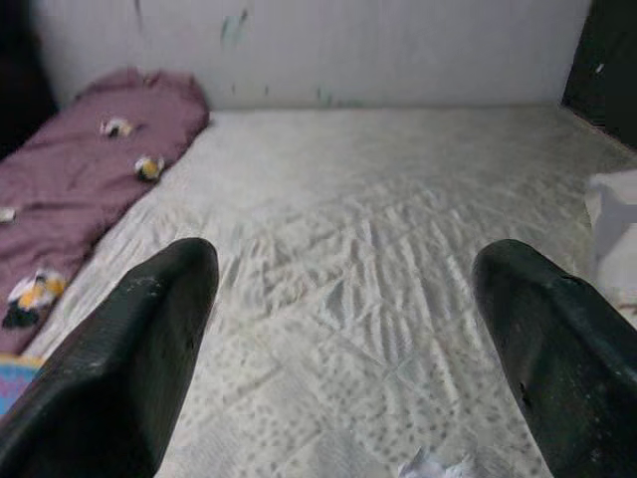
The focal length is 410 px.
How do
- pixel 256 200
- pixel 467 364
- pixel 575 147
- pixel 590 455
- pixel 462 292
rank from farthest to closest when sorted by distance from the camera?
pixel 575 147 > pixel 256 200 > pixel 462 292 > pixel 467 364 > pixel 590 455

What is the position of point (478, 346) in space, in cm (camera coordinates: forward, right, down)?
(53.6, 20.8, 14.2)

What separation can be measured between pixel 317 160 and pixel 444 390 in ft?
2.20

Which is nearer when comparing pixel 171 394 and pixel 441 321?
pixel 171 394

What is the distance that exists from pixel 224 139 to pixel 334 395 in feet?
2.82

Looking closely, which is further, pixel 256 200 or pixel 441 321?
pixel 256 200

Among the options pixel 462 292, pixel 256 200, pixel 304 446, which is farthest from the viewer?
pixel 256 200

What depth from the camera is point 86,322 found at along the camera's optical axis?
0.210 feet

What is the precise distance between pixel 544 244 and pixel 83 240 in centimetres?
82.5

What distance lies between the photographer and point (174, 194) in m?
0.90

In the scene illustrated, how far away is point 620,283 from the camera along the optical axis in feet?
1.61

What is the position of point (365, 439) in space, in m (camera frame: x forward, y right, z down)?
(0.437, 0.048, 0.217)

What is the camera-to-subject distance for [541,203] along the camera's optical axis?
82.9 cm

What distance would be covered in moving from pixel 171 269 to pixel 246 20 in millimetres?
1349

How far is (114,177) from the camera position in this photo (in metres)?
0.91

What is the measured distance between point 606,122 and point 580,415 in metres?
1.32

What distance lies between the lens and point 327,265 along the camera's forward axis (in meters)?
0.68

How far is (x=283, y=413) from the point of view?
465mm

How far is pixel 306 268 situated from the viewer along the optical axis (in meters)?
0.68

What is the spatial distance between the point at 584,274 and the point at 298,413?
20.09 inches

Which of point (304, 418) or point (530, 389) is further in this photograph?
point (304, 418)

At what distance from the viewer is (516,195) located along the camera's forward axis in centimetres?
85.8

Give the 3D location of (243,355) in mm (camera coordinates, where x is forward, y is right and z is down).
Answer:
(535, -103, 153)
